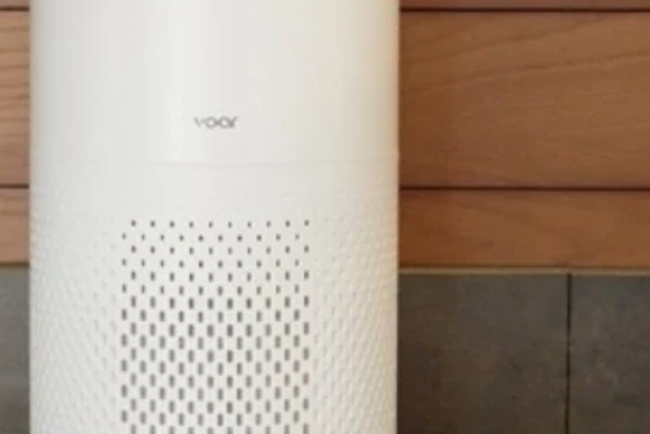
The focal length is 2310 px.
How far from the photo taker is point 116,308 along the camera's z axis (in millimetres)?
2120

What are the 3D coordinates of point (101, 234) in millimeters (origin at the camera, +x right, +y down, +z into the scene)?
(-206, 16, 2121)

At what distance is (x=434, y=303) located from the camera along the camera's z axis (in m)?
2.55

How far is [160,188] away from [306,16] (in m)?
0.21

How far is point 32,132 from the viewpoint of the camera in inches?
86.7

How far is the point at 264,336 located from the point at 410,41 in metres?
0.54

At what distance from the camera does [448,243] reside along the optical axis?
256cm

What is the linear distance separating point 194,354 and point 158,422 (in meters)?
0.07

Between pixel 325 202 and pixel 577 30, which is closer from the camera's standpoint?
pixel 325 202

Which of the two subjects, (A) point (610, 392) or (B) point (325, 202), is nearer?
(B) point (325, 202)

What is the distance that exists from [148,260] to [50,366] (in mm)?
160

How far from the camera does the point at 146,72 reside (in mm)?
2082

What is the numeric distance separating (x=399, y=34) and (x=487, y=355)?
1.21 ft

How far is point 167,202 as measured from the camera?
2096mm

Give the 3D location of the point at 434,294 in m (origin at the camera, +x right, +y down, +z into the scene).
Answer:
(0.12, 0.08, 2.55)

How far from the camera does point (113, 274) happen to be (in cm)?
212

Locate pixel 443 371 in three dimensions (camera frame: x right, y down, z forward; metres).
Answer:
(0.13, 0.17, 2.56)

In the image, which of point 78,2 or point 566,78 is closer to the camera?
point 78,2

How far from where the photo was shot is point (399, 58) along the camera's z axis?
98.7 inches

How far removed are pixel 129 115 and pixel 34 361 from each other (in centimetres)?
28

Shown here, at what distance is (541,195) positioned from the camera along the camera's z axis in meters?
2.56
